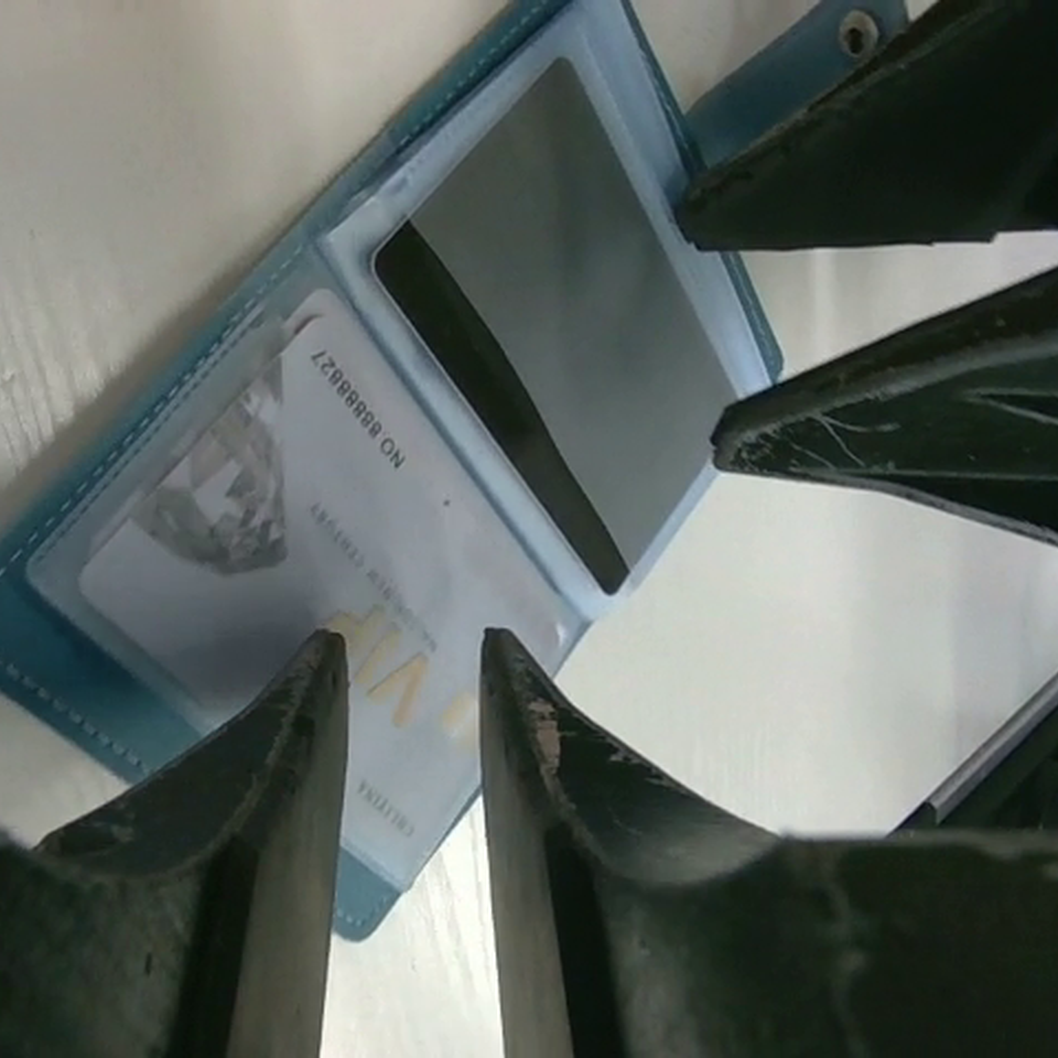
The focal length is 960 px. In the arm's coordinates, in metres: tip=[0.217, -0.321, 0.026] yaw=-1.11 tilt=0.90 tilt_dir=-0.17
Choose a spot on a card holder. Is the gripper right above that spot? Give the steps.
Card holder: pixel (404, 472)
Going straight down, the gripper lands at: (368, 633)
Gap right in the picture: about 0.008 m
Gap up in the picture: about 0.026 m
Picture right, in the arm's axes = (cos(yaw), sin(yaw)) = (cos(-1.11), sin(-1.11)) = (0.445, -0.896)
Picture up, in the arm's axes = (-sin(yaw), cos(yaw)) = (0.896, 0.445)
Move = gap right * picture right + gap up * picture up = 0.008 * (0.445, -0.896) + 0.026 * (0.896, 0.445) = (0.027, 0.004) m
New position = tip + move = (0.217, -0.321) + (0.027, 0.004) = (0.244, -0.317) m
Distance to move = sqrt(0.027^2 + 0.004^2) = 0.027 m
Lined up (within 0.02 m)? 0.027 >= 0.02, so no
